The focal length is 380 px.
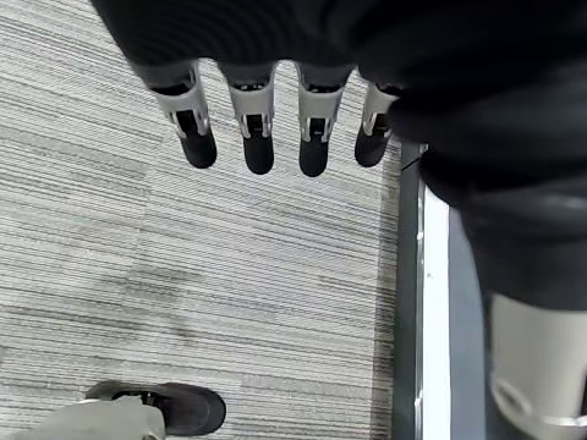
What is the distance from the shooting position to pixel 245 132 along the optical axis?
187 millimetres

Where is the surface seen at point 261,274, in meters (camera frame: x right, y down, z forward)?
(-0.056, 0.095, 0.659)

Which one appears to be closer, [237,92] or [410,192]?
[237,92]

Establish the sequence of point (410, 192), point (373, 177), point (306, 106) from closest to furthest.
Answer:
point (306, 106)
point (410, 192)
point (373, 177)

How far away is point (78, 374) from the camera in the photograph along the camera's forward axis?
537 mm

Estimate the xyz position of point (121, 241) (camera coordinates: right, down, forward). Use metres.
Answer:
(-0.265, 0.035, 0.609)

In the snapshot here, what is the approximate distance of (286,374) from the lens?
618 mm

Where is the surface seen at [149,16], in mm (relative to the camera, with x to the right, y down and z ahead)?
(-27, -38, 77)

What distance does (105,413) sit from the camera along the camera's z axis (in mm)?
287

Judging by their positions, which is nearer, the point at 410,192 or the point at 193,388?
the point at 193,388

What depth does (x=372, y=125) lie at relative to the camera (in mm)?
147

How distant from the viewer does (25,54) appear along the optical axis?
655mm

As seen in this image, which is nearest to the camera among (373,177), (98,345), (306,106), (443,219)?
(306,106)

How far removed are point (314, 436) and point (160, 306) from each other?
12.83 inches

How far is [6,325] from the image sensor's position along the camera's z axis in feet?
1.741

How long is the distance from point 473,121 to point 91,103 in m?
0.723

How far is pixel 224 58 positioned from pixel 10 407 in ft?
2.010

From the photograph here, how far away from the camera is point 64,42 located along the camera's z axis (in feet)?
2.233

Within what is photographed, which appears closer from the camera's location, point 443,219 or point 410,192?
point 443,219

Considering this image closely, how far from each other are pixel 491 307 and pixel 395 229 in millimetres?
724

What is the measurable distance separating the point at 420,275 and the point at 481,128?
1.879 ft

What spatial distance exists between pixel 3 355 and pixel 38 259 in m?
0.134

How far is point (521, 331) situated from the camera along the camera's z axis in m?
0.064
